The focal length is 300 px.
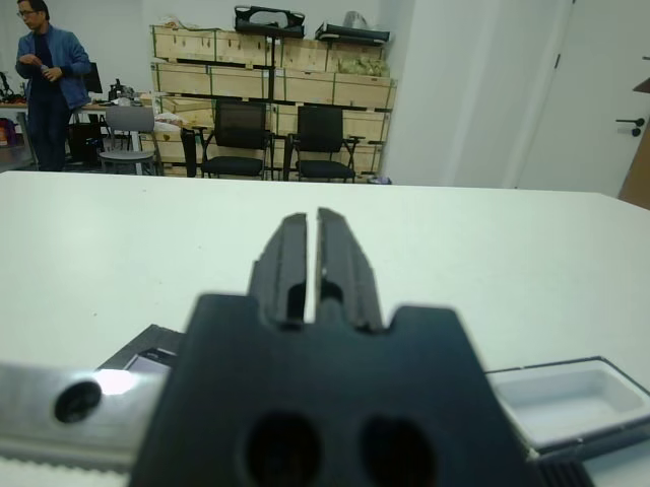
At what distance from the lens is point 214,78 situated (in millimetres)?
2606

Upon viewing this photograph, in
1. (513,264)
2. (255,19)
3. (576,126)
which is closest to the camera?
(513,264)

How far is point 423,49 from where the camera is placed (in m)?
2.32

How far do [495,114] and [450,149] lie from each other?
0.42m

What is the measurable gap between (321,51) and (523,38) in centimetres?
157.6

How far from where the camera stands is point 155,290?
27.1 centimetres

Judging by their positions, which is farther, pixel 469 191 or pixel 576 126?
pixel 576 126

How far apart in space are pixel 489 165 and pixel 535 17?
111.6 centimetres

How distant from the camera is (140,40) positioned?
9.534 ft

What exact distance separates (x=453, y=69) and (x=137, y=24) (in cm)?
294.5

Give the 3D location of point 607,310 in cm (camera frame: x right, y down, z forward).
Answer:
(29.8, 6.6, 29.2)

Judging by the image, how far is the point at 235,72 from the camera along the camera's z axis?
2.59 metres

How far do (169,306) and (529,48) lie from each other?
3130 millimetres

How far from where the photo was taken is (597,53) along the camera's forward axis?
194.9 cm

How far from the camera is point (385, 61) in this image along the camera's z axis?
2.64 m

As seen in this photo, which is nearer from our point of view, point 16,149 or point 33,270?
point 33,270

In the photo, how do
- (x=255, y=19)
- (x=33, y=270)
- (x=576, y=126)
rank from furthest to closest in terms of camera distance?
(x=255, y=19) > (x=576, y=126) > (x=33, y=270)

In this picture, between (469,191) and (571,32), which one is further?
(571,32)

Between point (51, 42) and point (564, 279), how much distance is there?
2.92 metres

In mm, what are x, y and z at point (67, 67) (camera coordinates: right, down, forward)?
(-1672, -1234, 2020)

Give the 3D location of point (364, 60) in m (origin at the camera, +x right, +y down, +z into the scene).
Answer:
(0.481, -1.636, 2.637)

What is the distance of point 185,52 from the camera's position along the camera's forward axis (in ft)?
8.35

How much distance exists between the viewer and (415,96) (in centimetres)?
246.0
